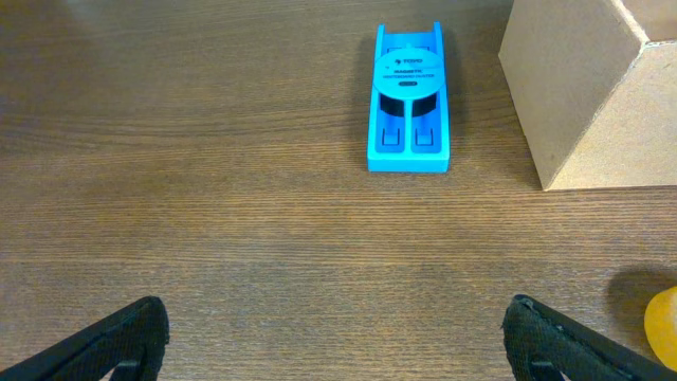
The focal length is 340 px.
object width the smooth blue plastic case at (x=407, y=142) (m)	0.052
